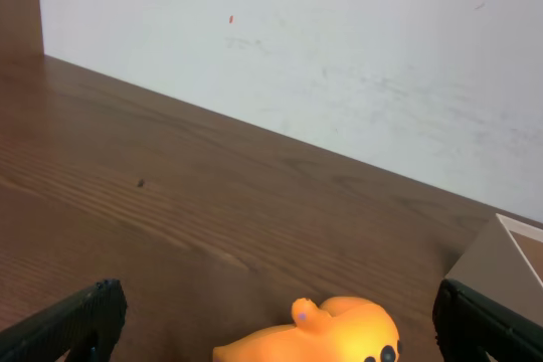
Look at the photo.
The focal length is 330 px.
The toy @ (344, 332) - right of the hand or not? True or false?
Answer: true
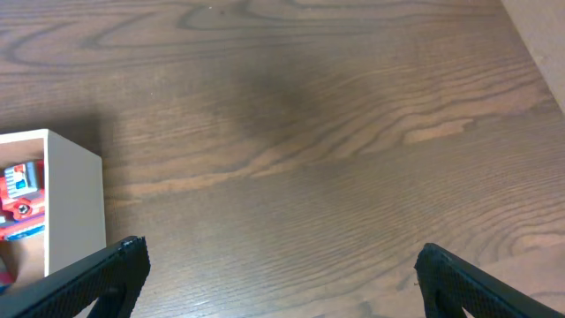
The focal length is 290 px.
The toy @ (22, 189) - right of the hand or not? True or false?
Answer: false
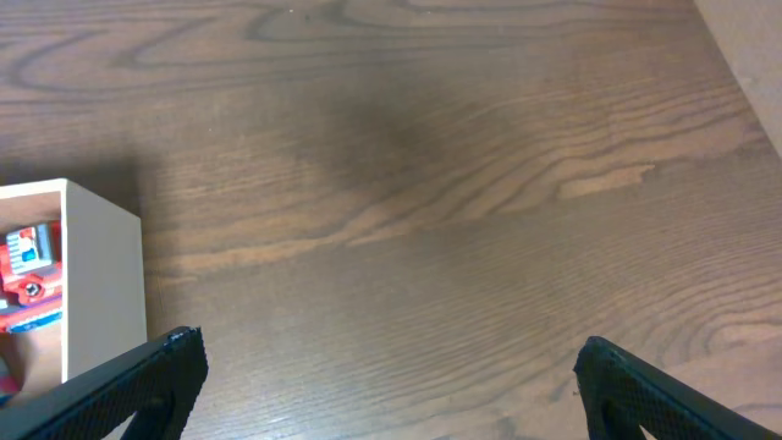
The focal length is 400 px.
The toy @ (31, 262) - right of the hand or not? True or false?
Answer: false
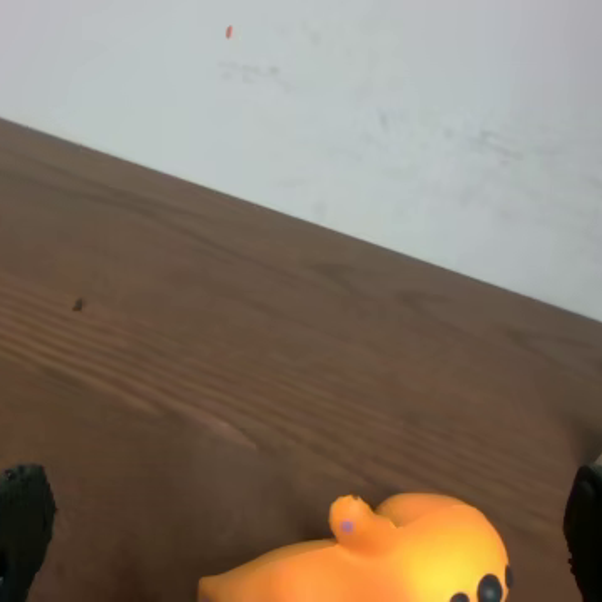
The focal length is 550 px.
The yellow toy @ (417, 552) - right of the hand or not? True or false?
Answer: true
